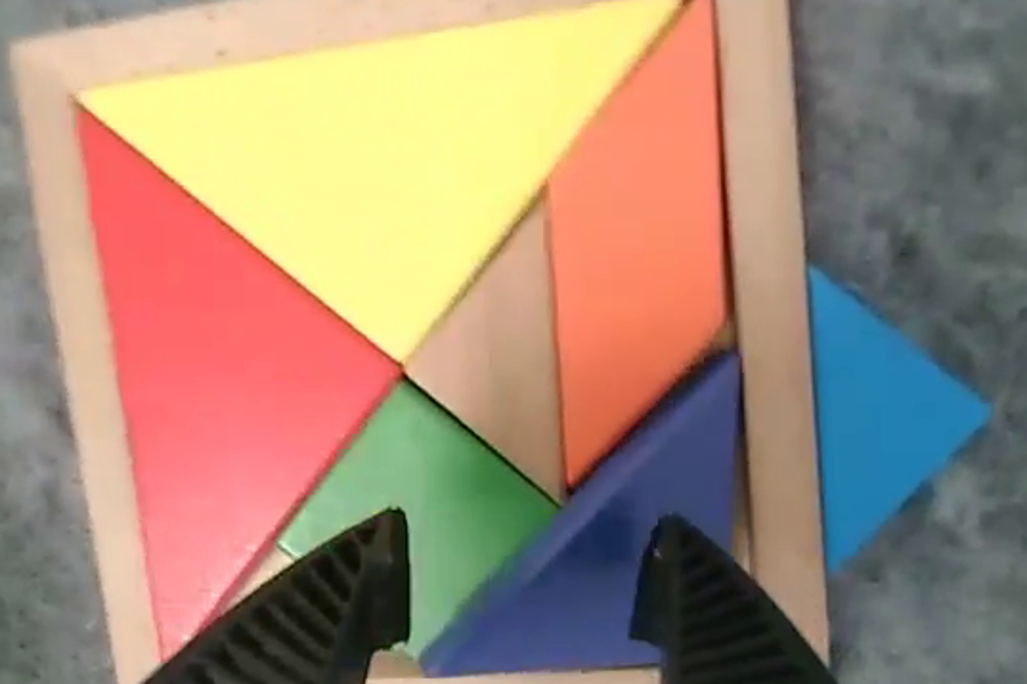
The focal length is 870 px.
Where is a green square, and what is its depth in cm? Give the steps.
Location: (431, 490)
Edge pixels: (337, 460), (487, 579)
Size in pixels = √((487 − 337)² + (579 − 460)²) = 191 px
Physical size ≈ 3.4 cm
Distance = focal length × physical size / size in pixels = 870 × 3.4 / 191 = 15.5 cm
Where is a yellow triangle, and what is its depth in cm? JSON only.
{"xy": [385, 157], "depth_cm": 14.4}
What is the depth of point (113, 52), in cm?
15.0
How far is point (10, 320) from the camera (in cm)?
17.0
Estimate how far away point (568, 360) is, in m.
0.144
